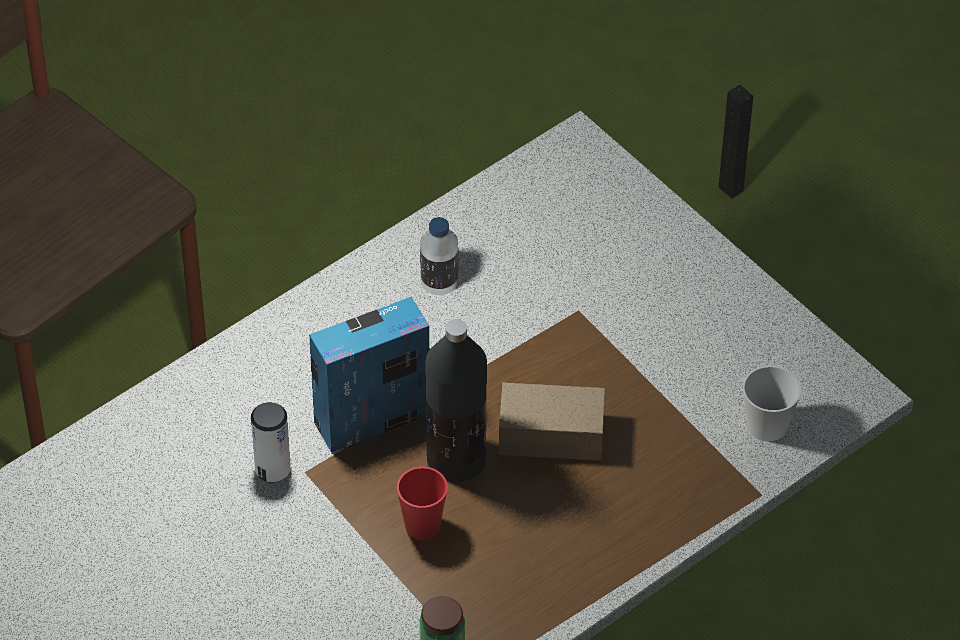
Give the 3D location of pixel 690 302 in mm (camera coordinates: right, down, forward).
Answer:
(325, -27, 4954)

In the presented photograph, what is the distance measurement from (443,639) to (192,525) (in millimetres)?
475

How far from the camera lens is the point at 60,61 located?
6.421m

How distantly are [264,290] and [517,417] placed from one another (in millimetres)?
1417

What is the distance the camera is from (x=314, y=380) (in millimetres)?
4706

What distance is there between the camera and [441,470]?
4724 millimetres

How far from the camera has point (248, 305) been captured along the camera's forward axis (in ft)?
19.776

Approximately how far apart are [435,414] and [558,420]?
0.671 feet

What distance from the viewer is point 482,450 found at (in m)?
4.714

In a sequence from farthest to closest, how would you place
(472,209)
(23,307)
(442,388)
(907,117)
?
(907,117)
(23,307)
(472,209)
(442,388)

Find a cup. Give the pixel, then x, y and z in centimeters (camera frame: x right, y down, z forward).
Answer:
[422, 501], at (-8.4, 26.5, 468.2)

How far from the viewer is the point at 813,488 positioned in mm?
5769

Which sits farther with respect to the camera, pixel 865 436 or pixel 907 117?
pixel 907 117

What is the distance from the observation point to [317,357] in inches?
182.64

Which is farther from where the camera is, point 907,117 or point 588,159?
point 907,117

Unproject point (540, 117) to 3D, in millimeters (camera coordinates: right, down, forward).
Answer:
(120, -400, 6333)

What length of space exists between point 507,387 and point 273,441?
0.366 meters

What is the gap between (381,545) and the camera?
466.4 cm
